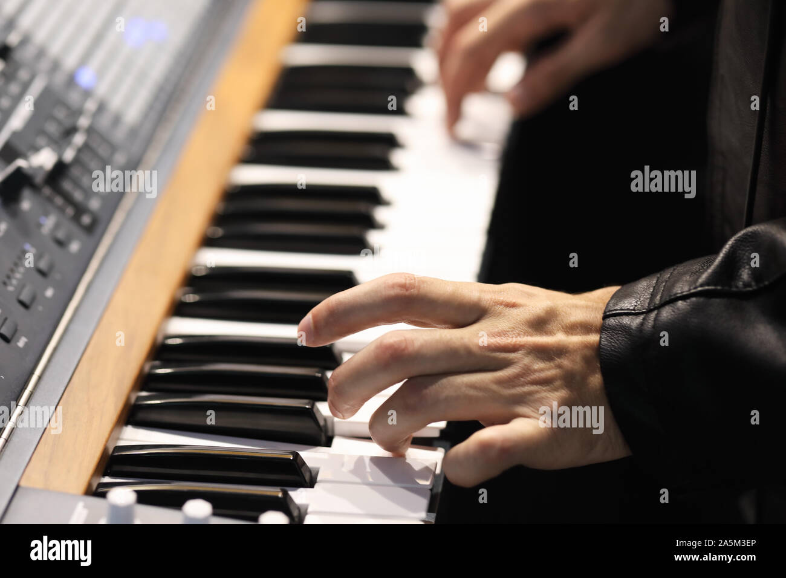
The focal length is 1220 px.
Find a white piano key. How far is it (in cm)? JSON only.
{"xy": [345, 499], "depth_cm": 53.3}
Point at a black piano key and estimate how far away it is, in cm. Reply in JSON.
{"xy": [210, 465], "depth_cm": 54.6}
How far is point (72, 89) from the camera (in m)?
0.66
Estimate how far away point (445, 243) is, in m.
0.70
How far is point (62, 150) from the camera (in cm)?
62.8
